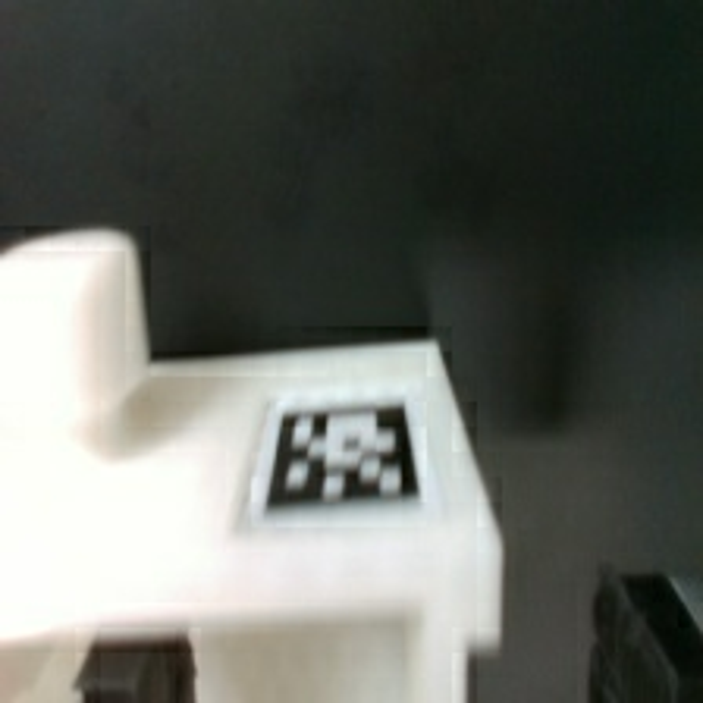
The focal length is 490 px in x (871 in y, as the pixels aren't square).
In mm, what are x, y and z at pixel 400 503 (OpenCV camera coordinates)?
(6, 11, 63)

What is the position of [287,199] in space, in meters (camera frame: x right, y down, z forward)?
(-0.013, -0.016, 0.094)

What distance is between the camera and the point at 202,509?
63mm

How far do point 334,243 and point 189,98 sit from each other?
0.098 ft

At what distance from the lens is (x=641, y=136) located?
92 millimetres

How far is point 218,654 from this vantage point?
109 millimetres

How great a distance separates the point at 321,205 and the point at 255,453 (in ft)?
0.108

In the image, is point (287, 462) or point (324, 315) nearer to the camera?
point (287, 462)

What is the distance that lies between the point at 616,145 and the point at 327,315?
5.7 centimetres

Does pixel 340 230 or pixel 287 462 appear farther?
pixel 340 230

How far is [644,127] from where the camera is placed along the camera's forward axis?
92mm

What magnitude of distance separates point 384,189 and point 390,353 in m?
0.018

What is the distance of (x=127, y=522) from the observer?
0.062m

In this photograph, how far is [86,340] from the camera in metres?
0.066

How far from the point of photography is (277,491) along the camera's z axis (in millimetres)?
66

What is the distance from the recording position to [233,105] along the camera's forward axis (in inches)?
3.55

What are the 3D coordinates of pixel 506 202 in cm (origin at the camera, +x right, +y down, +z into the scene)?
(2.9, -1.5, 9.4)

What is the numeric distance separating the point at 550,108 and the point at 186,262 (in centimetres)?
7.0

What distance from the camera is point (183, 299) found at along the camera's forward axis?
0.097m

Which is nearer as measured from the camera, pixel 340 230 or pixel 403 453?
pixel 403 453
